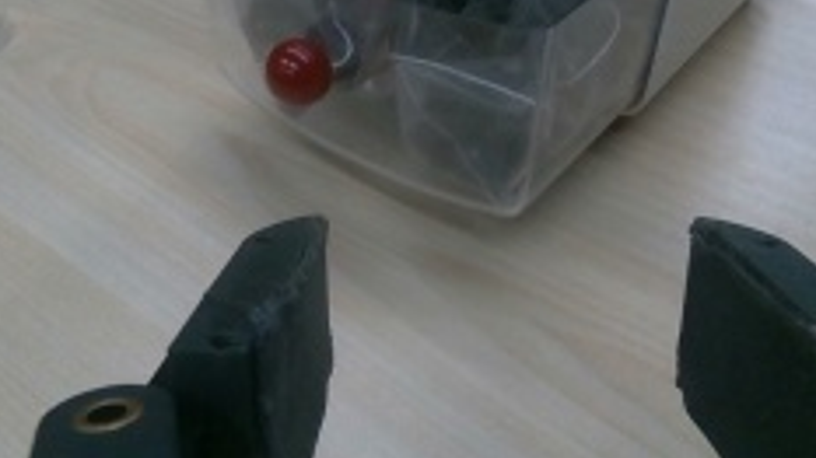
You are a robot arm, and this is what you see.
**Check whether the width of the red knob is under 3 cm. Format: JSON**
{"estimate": true}

